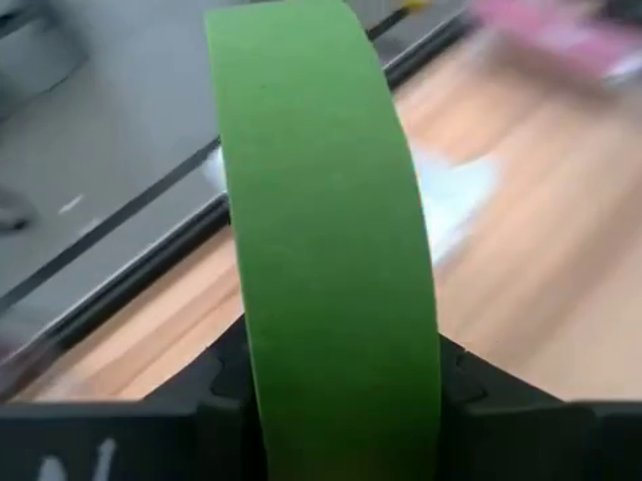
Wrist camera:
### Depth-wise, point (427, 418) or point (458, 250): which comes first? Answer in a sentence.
Point (427, 418) is closer to the camera.

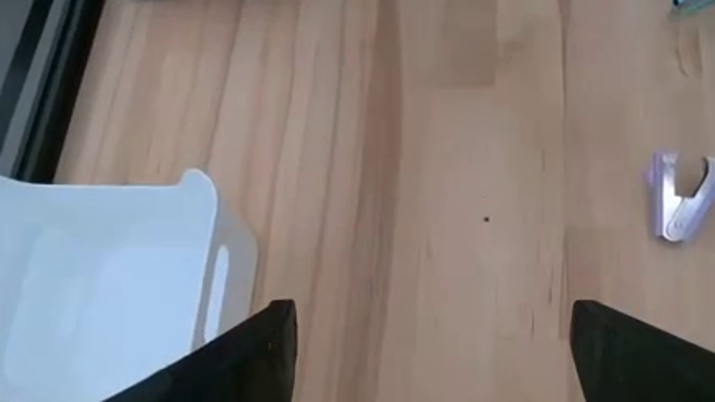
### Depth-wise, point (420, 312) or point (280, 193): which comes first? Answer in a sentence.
Point (420, 312) is closer to the camera.

